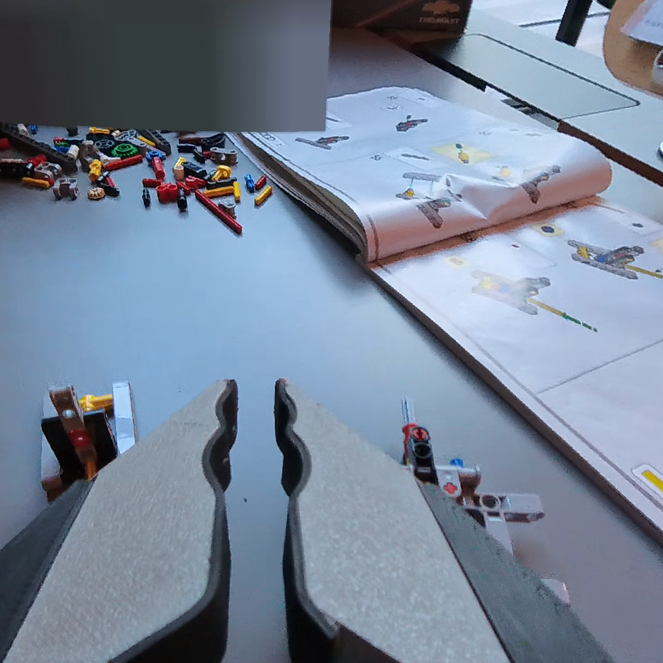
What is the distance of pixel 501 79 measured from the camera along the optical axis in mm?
618

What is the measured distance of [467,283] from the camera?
320 millimetres

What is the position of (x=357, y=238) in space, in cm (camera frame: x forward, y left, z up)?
(33.3, -1.2, 5.1)

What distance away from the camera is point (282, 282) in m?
0.318

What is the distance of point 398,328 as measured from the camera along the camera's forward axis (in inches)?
11.50

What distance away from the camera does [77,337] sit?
0.873 feet

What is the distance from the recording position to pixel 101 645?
5.5 cm

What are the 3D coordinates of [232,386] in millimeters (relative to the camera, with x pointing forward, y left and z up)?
(129, 26, -15)

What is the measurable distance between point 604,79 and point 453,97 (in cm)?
16.7

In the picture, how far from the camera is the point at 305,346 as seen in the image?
27.5cm

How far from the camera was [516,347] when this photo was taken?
278mm

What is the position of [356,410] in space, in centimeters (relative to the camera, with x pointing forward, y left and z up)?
(24.2, -1.0, -4.0)

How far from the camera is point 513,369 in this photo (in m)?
0.265
